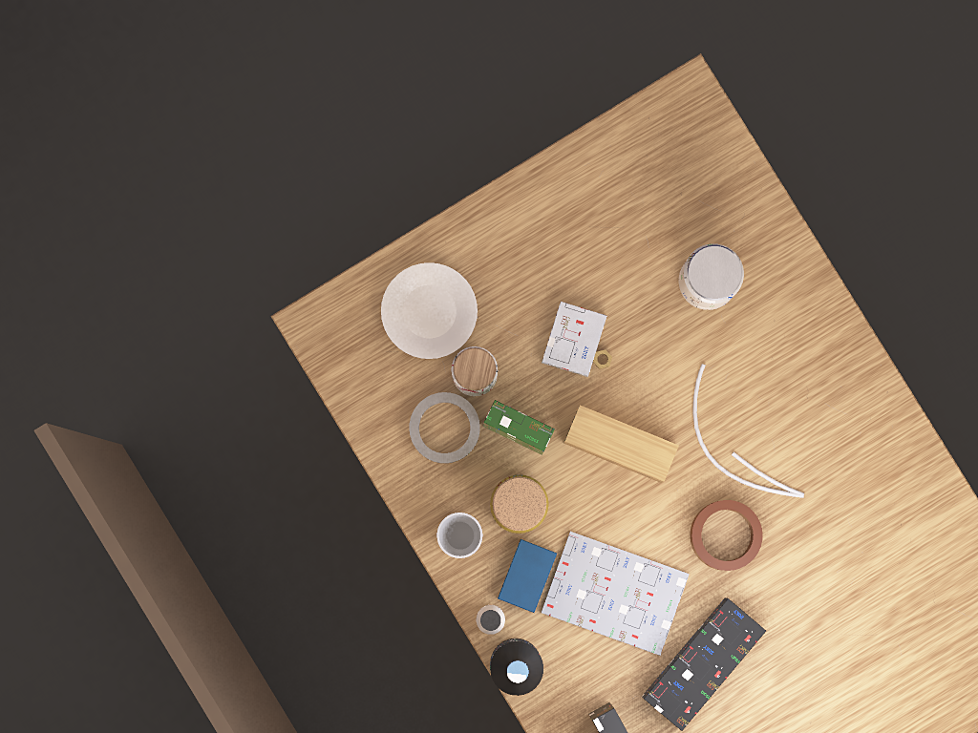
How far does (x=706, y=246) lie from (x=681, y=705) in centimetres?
66.9

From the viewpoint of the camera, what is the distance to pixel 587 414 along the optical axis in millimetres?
4611

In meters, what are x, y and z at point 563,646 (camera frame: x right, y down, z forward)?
(0.111, 0.414, 4.672)

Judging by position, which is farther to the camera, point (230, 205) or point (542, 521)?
point (230, 205)

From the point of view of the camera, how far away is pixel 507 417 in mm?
4518

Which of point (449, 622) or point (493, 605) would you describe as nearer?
point (493, 605)

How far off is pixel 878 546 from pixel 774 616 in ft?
0.609

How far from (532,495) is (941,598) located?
2.082 ft

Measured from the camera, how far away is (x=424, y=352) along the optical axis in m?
4.679

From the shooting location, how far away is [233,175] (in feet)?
17.639

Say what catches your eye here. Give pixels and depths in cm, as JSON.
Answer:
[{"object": "jar", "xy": [475, 371], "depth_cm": 456.3}]

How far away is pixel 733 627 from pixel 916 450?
38.6 cm

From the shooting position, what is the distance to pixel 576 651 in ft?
15.326

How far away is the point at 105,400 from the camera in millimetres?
5354

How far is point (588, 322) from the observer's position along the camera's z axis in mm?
4673

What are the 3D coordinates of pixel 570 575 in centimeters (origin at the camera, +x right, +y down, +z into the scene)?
(12.1, 30.8, 466.8)

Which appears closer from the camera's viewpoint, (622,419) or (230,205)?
(622,419)

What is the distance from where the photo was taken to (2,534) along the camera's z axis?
17.523ft
